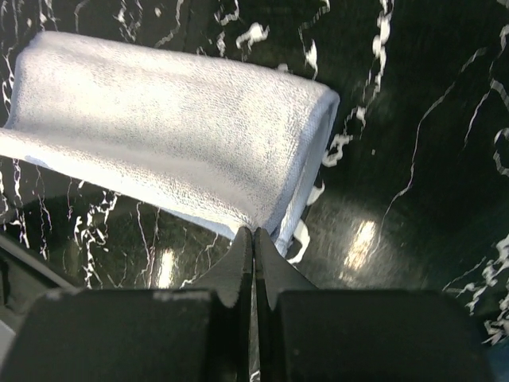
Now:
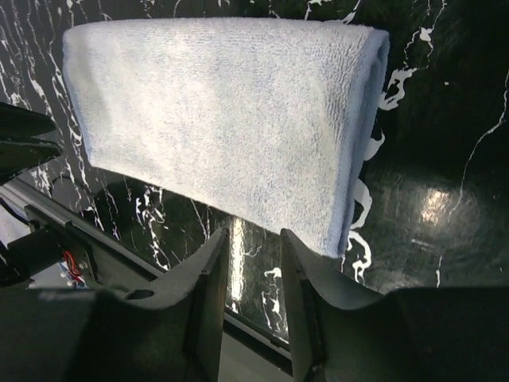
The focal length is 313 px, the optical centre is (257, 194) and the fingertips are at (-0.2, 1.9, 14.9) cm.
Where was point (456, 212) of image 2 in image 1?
[374, 254]
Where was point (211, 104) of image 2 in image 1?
[171, 115]
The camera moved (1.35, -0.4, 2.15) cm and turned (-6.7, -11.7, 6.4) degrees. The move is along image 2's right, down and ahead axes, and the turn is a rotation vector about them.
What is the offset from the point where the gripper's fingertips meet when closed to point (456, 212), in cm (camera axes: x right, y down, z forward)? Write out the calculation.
Same point in image 1: (374, 254)
Lens distortion: small
Corrected for the turn = (374, 254) rotated by (6.7, 11.7, -6.4) degrees = (456, 203)
Disparity in y = 203 − 212 = -9 px, too small to triangulate
Depth ≈ 16.2 cm
Right of the camera = (x − centre x) × depth / focal length = (456 − 257) × 16.2 / 313 = 10.3 cm
Down from the camera = (y − centre y) × depth / focal length = (212 − 194) × 16.2 / 313 = 0.9 cm
From the fingertips = (right, down, depth) − fingertips = (10.3, 0.9, 16.2) − (-0.2, 1.9, 14.9) = (10.5, -1.0, 1.3) cm
If I closed now, would that point be between the fingertips? no
